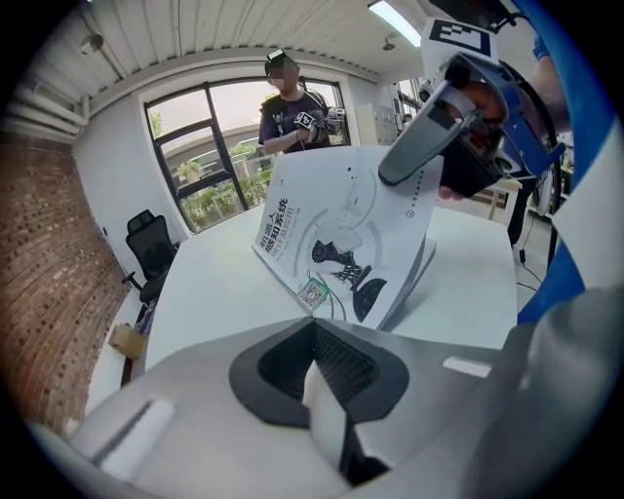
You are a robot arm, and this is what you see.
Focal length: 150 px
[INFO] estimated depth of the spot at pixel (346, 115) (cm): 256.0
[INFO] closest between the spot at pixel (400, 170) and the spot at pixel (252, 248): spot at pixel (400, 170)
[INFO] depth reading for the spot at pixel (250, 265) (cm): 23.1
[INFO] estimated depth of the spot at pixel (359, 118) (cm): 240.9
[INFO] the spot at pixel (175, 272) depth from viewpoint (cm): 27.8
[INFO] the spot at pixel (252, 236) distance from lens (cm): 33.8
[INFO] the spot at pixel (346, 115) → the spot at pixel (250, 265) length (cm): 385.4
